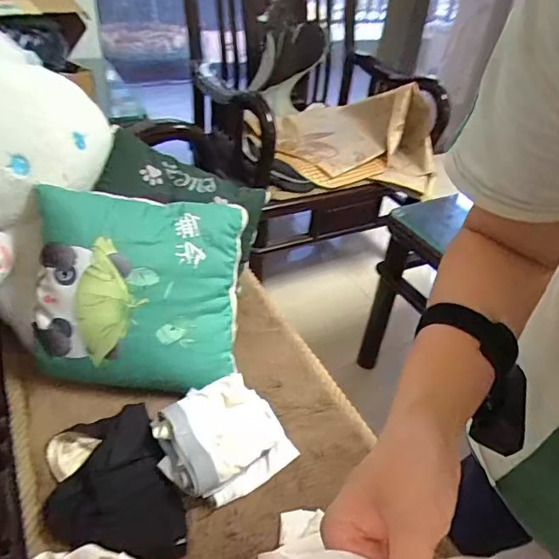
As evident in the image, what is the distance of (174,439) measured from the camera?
68.2 cm

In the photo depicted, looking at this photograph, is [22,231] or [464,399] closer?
[464,399]

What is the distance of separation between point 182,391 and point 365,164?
102.2 centimetres

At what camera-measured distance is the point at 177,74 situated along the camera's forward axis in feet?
7.33

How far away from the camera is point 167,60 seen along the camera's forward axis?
2.09 meters

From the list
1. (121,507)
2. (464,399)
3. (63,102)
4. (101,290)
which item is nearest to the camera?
(464,399)

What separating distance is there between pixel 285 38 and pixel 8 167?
1046 mm

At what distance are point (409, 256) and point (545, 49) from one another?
97.6 cm

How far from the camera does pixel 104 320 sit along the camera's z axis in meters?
0.74

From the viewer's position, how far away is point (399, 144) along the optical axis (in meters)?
1.60

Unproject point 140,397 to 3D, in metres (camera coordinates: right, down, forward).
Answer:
(-0.229, 0.194, 0.793)

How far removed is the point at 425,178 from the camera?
159.5 centimetres

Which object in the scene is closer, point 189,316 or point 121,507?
point 121,507

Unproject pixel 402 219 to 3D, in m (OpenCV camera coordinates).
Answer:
(0.296, -0.144, 1.159)

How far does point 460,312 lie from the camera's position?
353 millimetres

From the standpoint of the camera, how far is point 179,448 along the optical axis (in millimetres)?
672

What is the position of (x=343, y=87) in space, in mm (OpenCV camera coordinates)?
(263, -785, 1970)

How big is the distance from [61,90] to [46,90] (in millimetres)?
35

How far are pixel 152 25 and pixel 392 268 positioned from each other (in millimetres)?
1698

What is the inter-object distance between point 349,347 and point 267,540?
0.91 m

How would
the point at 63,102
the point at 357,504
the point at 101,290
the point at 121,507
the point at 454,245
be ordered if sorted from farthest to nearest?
the point at 63,102 → the point at 101,290 → the point at 121,507 → the point at 454,245 → the point at 357,504

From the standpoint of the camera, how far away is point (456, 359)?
1.071ft

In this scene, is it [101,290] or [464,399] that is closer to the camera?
[464,399]
